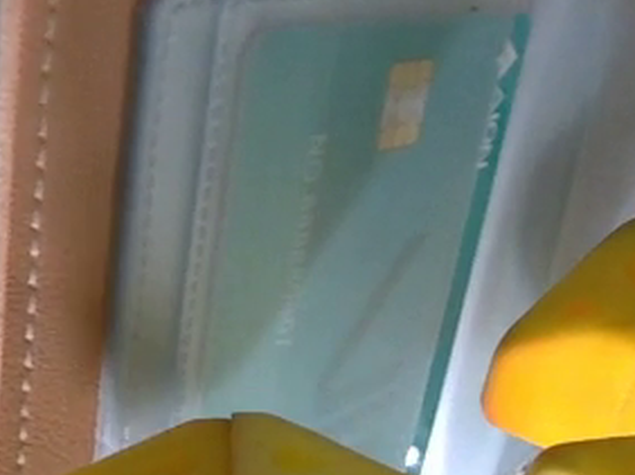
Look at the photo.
* **the spot at pixel (293, 451) distance from lens:** 8.5cm
* **the spot at pixel (586, 361) distance from lens:** 13.3cm
* **the spot at pixel (170, 361) distance from lens:** 9.7cm
* **the spot at pixel (341, 196) distance from lens:** 10.8cm
* **the spot at pixel (356, 264) distance from lens:** 11.6cm
* **the spot at pixel (419, 41) distance from lens:** 10.9cm
* **spatial distance the spot at pixel (586, 361) to the spot at pixel (170, 361):** 6.5cm
* **camera depth of the spot at pixel (46, 25):** 7.1cm
